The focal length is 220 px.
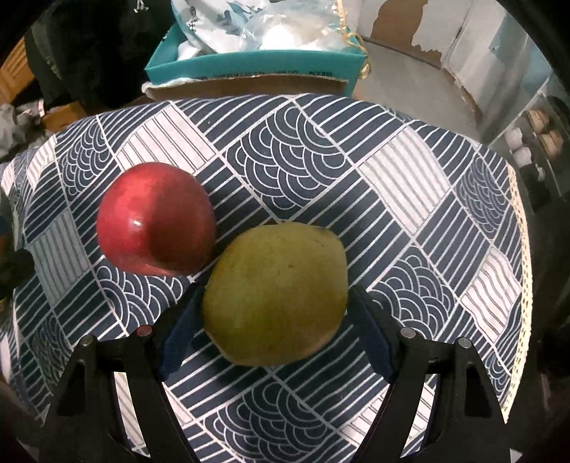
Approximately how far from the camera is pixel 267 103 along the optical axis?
153mm

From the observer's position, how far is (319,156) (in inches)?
6.13

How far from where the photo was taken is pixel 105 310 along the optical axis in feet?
0.42

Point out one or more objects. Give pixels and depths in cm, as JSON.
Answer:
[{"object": "red apple", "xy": [154, 219], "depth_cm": 8.7}, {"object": "green pear", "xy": [276, 297], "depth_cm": 8.4}]

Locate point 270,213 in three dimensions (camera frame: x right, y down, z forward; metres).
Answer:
(-0.004, -0.012, 0.153)

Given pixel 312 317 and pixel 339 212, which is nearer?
pixel 312 317

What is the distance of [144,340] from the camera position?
65mm

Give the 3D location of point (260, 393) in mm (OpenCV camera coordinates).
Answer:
(-10, 111, 119)

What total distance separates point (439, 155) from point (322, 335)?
186mm

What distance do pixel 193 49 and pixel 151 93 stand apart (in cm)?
12.0

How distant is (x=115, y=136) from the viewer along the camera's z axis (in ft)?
0.50

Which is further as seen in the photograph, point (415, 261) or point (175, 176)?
point (415, 261)

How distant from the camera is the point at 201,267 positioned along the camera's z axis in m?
0.12

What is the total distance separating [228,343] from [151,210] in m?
0.07

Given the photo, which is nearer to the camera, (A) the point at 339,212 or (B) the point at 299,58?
(A) the point at 339,212

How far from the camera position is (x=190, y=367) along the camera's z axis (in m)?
0.12

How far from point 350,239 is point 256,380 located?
0.12 meters

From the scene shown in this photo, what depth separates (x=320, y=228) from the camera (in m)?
0.11
